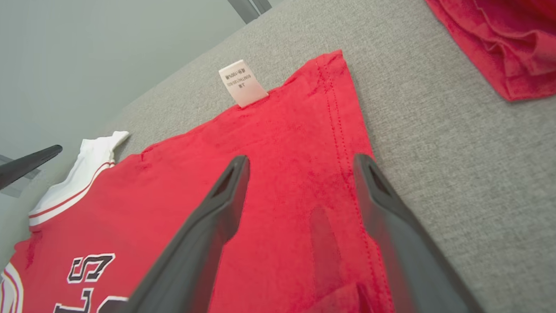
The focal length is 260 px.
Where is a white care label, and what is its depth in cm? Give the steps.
Location: (246, 89)
Endpoints: (229, 93), (254, 75)
Size in pixels = √((254 − 229)² + (93 − 75)²) = 31 px
True size ≈ 2.3 cm
Depth = focal length × true size / size in pixels = 260 × 2.3 / 31 = 19.3 cm
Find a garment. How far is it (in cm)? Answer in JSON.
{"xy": [300, 283], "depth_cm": 12.5}
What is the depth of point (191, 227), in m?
0.072
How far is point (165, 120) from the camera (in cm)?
28.7
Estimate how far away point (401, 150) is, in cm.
13.6
